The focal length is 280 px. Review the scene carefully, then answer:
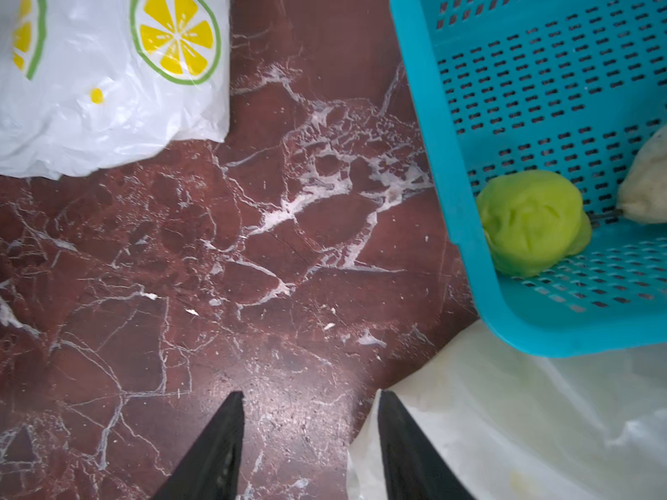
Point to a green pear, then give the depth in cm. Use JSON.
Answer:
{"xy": [531, 228], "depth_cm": 19.2}

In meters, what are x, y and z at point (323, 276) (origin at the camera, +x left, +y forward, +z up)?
(0.011, 0.270, -0.023)

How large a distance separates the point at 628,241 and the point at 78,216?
1.723 ft

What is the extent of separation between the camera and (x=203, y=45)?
8.49 inches

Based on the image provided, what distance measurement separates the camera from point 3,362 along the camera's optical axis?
0.30 meters

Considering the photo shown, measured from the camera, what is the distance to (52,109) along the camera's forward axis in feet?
0.70

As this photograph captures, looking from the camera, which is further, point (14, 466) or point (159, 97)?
point (14, 466)

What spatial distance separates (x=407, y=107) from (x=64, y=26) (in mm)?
288

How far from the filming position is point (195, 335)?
28.0 centimetres

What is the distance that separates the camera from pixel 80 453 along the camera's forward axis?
0.29 m

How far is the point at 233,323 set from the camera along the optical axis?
27.7 centimetres

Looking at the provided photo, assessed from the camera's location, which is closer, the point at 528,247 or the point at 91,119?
the point at 528,247

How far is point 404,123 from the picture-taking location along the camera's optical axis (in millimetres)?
267

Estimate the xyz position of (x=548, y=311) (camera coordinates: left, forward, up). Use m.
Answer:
(-0.119, 0.168, -0.032)

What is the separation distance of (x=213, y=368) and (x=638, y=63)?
44.7 cm

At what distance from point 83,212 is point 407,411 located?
15.26 inches

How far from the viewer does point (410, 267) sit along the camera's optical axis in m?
0.26

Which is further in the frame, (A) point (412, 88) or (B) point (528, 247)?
(B) point (528, 247)
